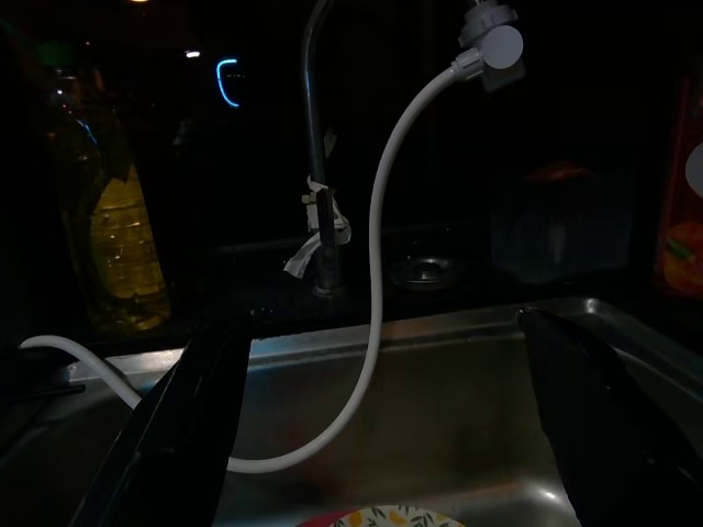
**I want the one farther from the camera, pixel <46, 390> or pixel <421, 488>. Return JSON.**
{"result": "pixel <421, 488>"}

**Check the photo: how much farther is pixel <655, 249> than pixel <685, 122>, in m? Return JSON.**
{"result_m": 0.057}

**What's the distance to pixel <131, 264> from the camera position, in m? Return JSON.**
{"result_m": 0.416}

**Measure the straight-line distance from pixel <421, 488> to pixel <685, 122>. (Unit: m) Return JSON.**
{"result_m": 0.406}

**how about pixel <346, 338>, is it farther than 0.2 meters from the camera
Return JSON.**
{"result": true}

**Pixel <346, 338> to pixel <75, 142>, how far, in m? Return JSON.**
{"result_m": 0.292}

